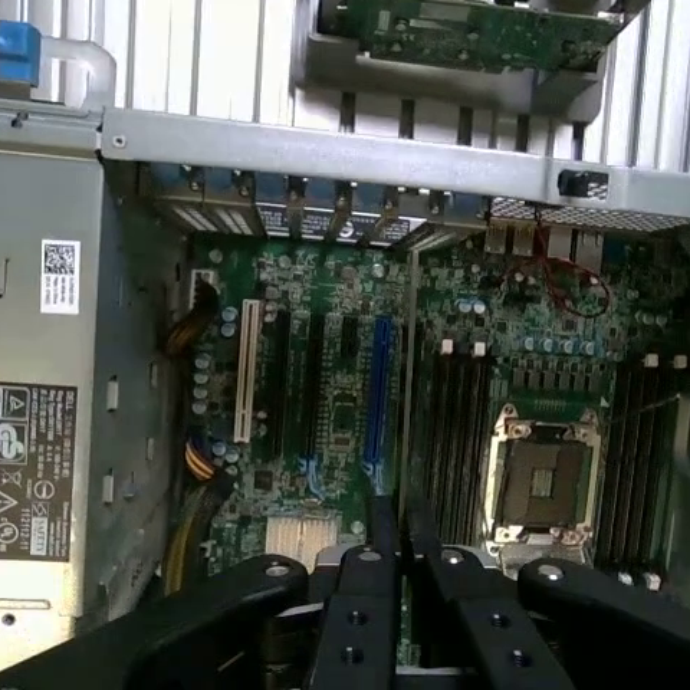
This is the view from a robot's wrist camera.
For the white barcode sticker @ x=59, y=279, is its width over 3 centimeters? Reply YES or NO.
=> NO
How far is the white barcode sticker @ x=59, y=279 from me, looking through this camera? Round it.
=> About 20 centimeters
